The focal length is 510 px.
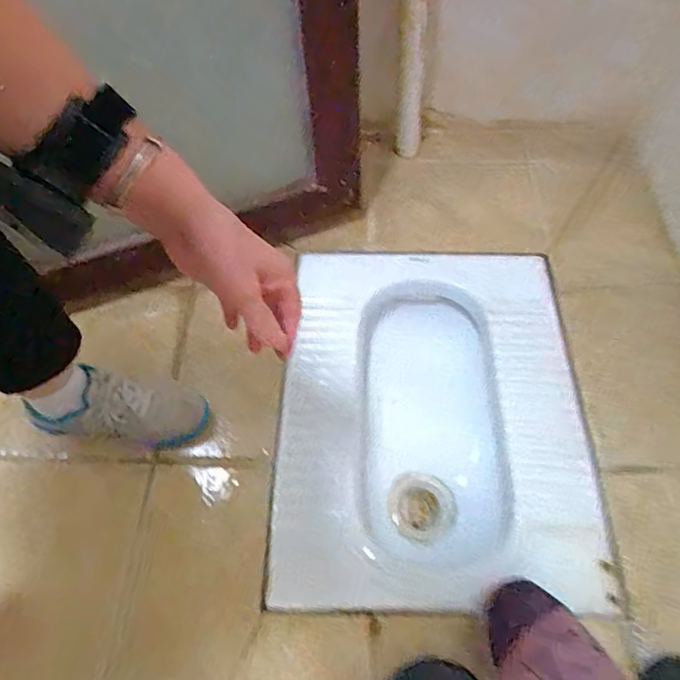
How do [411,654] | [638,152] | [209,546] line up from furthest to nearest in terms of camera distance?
[638,152]
[209,546]
[411,654]

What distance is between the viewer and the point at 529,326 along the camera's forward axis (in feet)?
2.572

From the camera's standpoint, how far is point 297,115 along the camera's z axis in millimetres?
738

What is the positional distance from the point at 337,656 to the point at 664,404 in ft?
1.750

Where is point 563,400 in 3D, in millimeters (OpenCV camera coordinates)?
(313, 85, 717)

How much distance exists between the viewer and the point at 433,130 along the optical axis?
3.257ft

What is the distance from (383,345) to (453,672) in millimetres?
461

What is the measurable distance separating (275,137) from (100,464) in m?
0.538

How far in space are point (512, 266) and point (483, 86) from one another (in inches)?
14.63

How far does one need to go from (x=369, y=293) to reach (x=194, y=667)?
1.824 ft

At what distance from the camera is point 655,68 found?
78.9cm

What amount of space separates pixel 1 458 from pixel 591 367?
83.3 centimetres

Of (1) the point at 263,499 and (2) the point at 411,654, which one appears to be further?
(1) the point at 263,499

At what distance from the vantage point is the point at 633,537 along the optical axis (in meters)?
0.618

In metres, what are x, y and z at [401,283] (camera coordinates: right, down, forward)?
(0.102, -0.094, 0.846)

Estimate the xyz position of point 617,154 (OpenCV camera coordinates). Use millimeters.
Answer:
(482, -322, 888)

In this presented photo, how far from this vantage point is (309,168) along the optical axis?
807 millimetres

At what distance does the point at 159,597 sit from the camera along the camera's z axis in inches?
24.71

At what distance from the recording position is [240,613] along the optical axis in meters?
0.602

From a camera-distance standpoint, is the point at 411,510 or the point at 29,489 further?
the point at 411,510

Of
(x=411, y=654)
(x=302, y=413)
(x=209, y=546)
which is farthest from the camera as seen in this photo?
(x=302, y=413)

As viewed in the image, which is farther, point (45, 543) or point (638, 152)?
point (638, 152)

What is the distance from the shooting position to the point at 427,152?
1.015 meters
